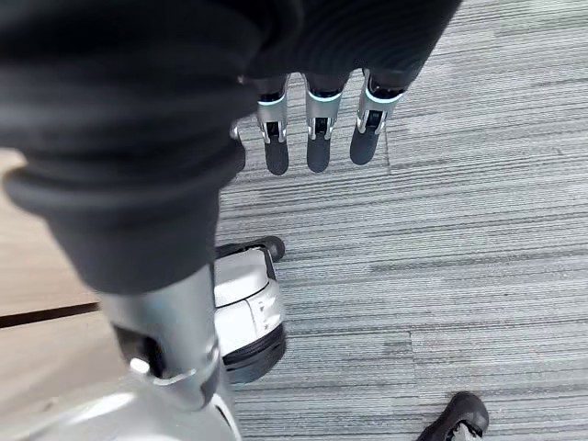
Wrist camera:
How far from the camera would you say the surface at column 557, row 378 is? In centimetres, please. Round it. 50 cm
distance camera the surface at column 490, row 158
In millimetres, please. 547 mm
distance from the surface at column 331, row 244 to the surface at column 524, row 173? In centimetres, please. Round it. 39 cm
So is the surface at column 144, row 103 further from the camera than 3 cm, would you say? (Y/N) Y
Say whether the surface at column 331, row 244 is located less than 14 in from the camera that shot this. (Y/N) N
